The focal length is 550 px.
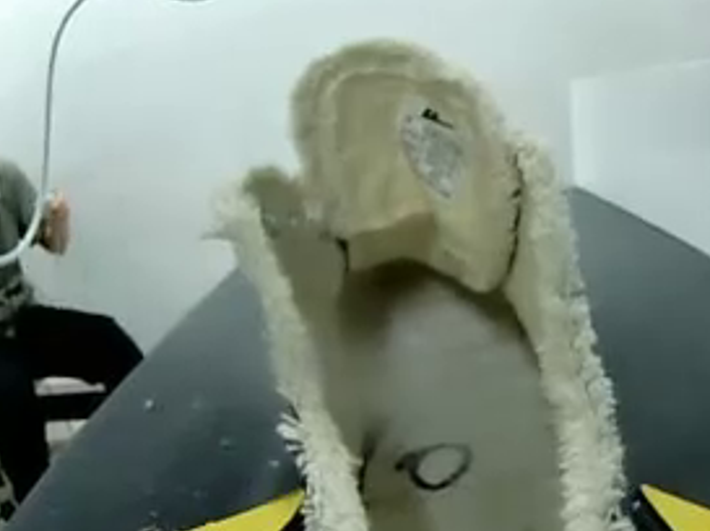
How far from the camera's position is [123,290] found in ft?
5.747

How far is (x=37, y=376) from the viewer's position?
4.128ft

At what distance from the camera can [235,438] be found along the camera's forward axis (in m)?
0.210

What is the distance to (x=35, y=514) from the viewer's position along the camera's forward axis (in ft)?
0.569

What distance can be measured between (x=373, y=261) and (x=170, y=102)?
1.561 metres

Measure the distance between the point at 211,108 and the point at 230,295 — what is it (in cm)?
128.8

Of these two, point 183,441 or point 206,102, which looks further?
point 206,102

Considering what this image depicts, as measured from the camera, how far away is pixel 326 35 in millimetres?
1472

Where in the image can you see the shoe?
[453,477]

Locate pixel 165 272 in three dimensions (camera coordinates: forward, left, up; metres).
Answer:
(1.719, 0.621, -0.012)

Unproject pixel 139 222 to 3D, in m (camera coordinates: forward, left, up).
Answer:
(1.679, 0.701, 0.145)

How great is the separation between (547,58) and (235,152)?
0.933m

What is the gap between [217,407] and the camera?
23.8 centimetres

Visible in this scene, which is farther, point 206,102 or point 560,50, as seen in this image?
point 206,102

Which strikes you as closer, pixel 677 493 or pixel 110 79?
pixel 677 493

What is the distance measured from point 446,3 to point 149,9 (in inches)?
35.13

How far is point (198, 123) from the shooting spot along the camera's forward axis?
1.572 m

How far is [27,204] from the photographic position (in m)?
1.284
